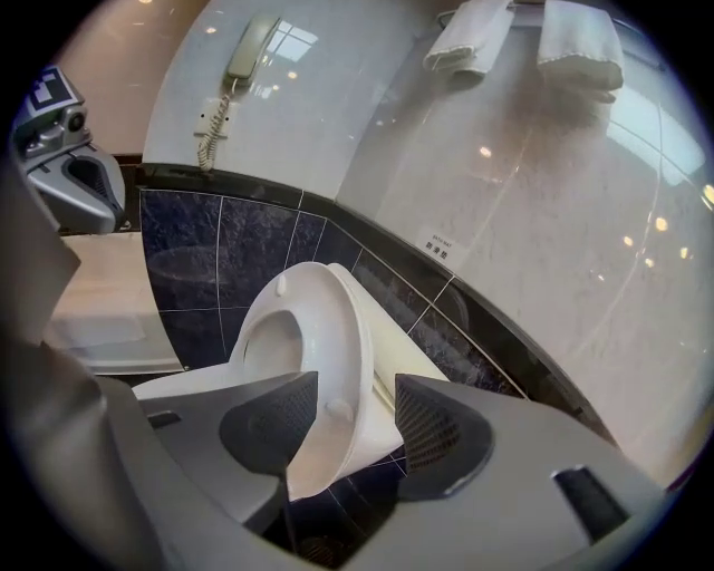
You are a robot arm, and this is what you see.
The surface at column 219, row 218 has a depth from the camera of 0.369 metres.
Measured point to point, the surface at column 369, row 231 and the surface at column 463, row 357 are 0.347 metres apart.
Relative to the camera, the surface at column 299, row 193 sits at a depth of 0.457 metres.
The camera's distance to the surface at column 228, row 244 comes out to 0.430 metres.
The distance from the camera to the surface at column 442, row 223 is 0.279 metres.
